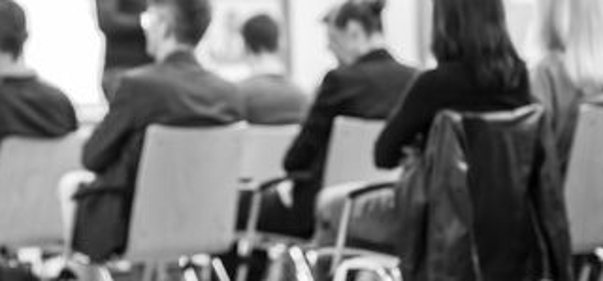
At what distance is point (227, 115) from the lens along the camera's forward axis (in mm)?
5833

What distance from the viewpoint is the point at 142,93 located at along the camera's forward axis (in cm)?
563

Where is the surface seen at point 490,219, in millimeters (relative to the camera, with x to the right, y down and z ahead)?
(516, 216, 4836)

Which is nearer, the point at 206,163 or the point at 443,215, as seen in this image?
the point at 443,215

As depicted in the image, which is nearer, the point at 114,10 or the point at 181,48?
the point at 181,48

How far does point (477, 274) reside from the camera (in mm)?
4777

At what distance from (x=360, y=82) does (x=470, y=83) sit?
1229mm

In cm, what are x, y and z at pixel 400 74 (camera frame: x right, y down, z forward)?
(35, -23, 620)

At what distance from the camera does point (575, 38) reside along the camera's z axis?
5.55 m

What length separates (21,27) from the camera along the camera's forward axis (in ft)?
19.2

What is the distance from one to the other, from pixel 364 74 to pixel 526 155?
4.37 feet

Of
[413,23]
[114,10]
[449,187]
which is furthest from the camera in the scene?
[413,23]

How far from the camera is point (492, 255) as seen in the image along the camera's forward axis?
4.84m

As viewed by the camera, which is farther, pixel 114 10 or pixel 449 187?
pixel 114 10

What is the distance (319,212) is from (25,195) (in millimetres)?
975

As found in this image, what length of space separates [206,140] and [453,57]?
3.24 ft

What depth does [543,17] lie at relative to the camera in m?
5.56

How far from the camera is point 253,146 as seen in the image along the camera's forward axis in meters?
6.77

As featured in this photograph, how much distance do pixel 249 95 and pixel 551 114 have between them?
196cm

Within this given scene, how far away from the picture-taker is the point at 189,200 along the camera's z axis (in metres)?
5.59

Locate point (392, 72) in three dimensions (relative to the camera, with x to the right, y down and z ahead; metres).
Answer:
(0.32, -0.24, 6.19)

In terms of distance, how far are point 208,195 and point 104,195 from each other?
0.34 m

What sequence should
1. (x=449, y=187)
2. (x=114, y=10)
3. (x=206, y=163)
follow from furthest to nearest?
(x=114, y=10), (x=206, y=163), (x=449, y=187)
